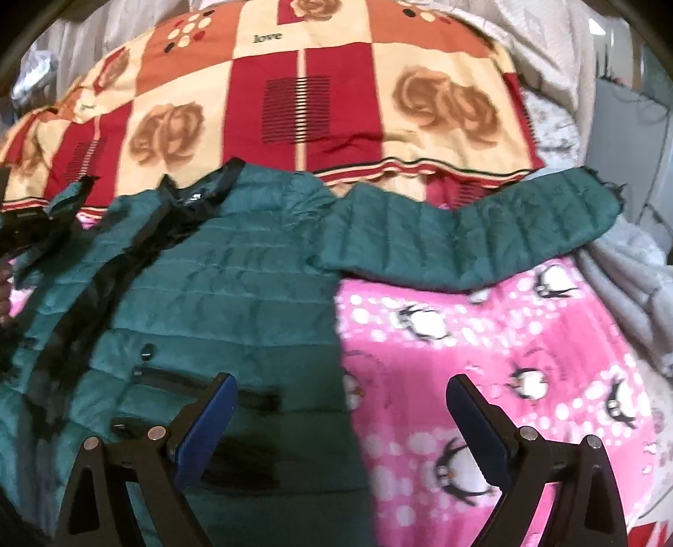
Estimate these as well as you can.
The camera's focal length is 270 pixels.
Input: Out of the point at x=210, y=102 and the green jacket located at x=214, y=298, which is closer in?
Output: green jacket located at x=214, y=298
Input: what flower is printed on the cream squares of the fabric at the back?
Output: Rose
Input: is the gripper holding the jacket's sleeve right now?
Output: No, the gripper's fingers are open and not holding the sleeve.
Input: Pick the farther one: the point at x=177, y=111 or the point at x=466, y=278.
Output: point at x=177, y=111
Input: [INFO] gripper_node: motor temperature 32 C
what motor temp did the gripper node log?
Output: It logged a motor temperature of 32 C.
Input: Camera-to-pink penguin blanket located at x=508, y=350 range? Report lengths in meters. Just the number.
Output: 0.228
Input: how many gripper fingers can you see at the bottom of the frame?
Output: Two fingers
